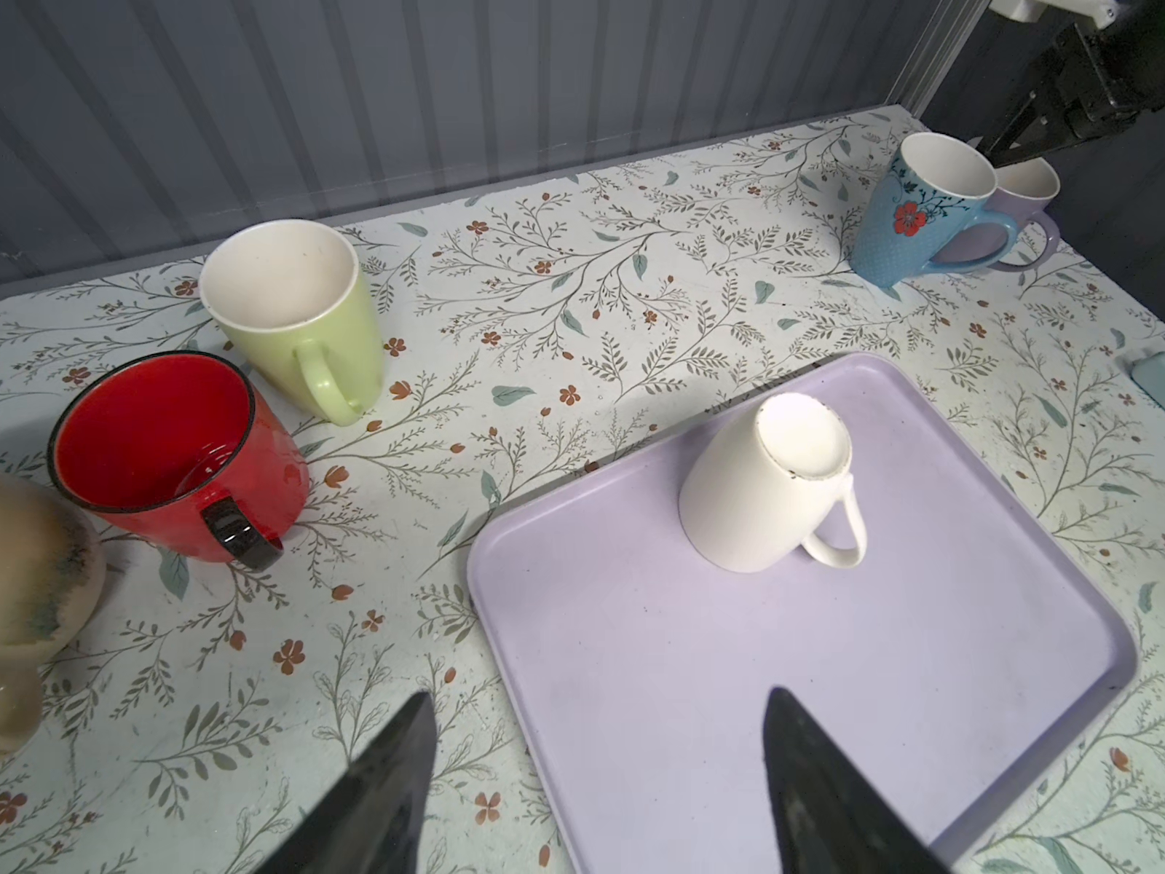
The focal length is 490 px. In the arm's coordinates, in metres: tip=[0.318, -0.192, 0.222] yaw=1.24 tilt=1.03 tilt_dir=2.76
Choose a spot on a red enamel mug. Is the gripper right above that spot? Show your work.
Red enamel mug: pixel (172, 450)
Going straight down, the gripper lands at: (563, 754)
Gap right in the picture: about -0.242 m
Gap up in the picture: about 0.150 m
Picture right, in the arm's axes = (cos(yaw), sin(yaw)) = (cos(1.24), sin(1.24)) = (0.325, 0.946)
Picture up, in the arm's axes = (-sin(yaw), cos(yaw)) = (-0.946, 0.325)
Move = gap right * picture right + gap up * picture up = -0.242 * (0.325, 0.946) + 0.150 * (-0.946, 0.325) = (-0.221, -0.180) m
New position = tip + move = (0.318, -0.192) + (-0.221, -0.180) = (0.097, -0.372) m
Length of the move = sqrt((-0.221)^2 + (-0.180)^2) = 0.285 m
Lined up (within 0.02 m)? 0.285 >= 0.02, so no
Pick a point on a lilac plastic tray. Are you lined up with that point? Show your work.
Lilac plastic tray: pixel (954, 653)
Going straight down, the gripper lands at: (563, 754)
Gap right in the picture: about 0.252 m
Gap up in the picture: about 0.049 m
Picture right, in the arm's axes = (cos(yaw), sin(yaw)) = (cos(1.24), sin(1.24)) = (0.325, 0.946)
Picture up, in the arm's axes = (-sin(yaw), cos(yaw)) = (-0.946, 0.325)
Move = gap right * picture right + gap up * picture up = 0.252 * (0.325, 0.946) + 0.049 * (-0.946, 0.325) = (0.036, 0.254) m
New position = tip + move = (0.318, -0.192) + (0.036, 0.254) = (0.354, 0.062) m
Length of the move = sqrt(0.036^2 + 0.254^2) = 0.257 m
Lined up (within 0.02 m)? 0.257 >= 0.02, so no
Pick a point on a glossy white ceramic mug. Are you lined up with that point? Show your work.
Glossy white ceramic mug: pixel (769, 478)
Going straight down, the gripper lands at: (563, 754)
Gap right in the picture: about 0.099 m
Gap up in the picture: about 0.109 m
Picture right, in the arm's axes = (cos(yaw), sin(yaw)) = (cos(1.24), sin(1.24)) = (0.325, 0.946)
Picture up, in the arm's axes = (-sin(yaw), cos(yaw)) = (-0.946, 0.325)
Move = gap right * picture right + gap up * picture up = 0.099 * (0.325, 0.946) + 0.109 * (-0.946, 0.325) = (-0.071, 0.129) m
New position = tip + move = (0.318, -0.192) + (-0.071, 0.129) = (0.247, -0.063) m
Length of the move = sqrt((-0.071)^2 + 0.129^2) = 0.147 m
Lined up (within 0.02 m)? 0.147 >= 0.02, so no
